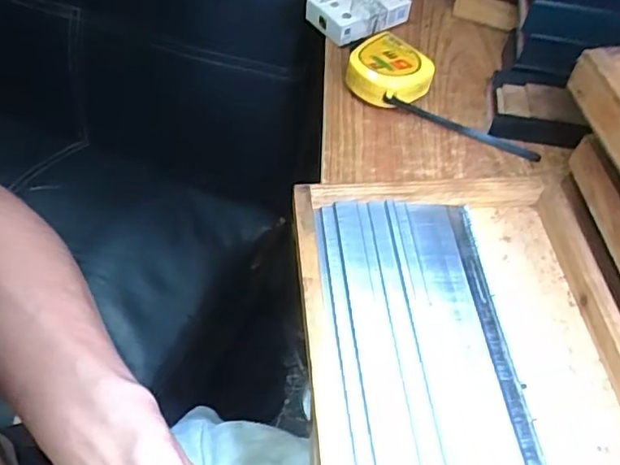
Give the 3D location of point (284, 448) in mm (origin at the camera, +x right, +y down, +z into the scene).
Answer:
(-22, 185, 482)

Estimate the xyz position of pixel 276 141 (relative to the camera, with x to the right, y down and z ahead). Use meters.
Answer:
(-0.056, -0.153, 0.947)

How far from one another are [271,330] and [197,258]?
0.232m

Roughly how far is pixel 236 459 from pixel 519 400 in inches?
9.92

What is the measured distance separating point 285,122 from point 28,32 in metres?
0.461

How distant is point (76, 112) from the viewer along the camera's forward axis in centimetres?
103.8

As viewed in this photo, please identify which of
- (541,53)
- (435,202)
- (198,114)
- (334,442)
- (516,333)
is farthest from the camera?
(198,114)

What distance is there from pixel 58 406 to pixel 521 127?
0.398 metres

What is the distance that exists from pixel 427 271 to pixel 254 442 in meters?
0.236

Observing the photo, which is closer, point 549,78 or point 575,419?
point 575,419

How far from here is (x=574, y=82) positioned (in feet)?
1.144

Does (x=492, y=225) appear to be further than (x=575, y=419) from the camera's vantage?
Yes

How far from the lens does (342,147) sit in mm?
465

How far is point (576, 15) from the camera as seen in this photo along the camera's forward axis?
45.7 centimetres

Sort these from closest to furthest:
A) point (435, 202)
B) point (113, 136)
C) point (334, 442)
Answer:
point (334, 442) → point (435, 202) → point (113, 136)

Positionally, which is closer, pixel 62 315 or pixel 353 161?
pixel 62 315

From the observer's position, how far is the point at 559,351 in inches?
14.11

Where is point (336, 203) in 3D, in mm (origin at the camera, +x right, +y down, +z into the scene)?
(19, -21, 406)

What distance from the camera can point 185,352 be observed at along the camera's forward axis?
0.774 m

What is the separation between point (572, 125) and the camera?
1.512 feet

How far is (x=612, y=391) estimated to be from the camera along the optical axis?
344mm

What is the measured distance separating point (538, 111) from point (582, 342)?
0.206 meters

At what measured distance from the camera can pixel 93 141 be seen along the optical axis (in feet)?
3.467
